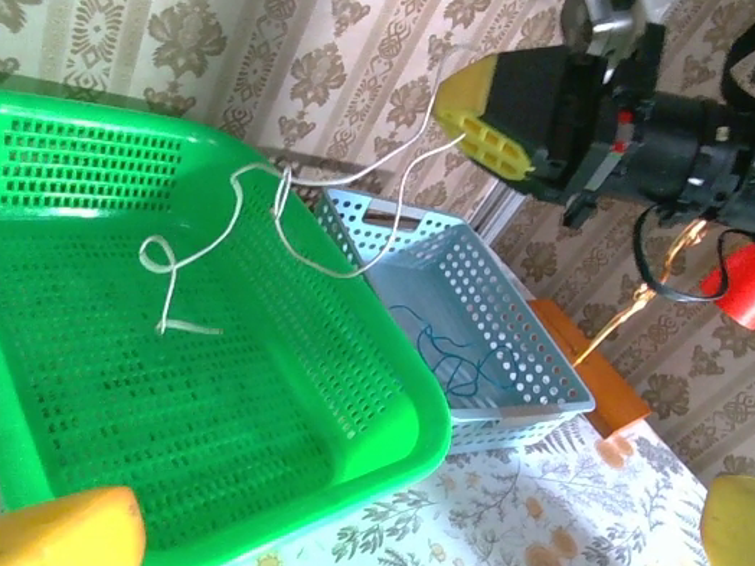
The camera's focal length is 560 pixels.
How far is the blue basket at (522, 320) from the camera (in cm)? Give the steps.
Actual size ≈ 29.3 cm
Edge pixels: (394, 202), (531, 438)
Size in pixels = √((531 - 394)² + (438 - 202)²) = 273 px
Distance = focal length × actual size / size in pixels = 560 × 29.3 / 273 = 60.1 cm
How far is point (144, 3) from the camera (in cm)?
44.2
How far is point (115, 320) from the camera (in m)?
0.42
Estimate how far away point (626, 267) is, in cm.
82.5
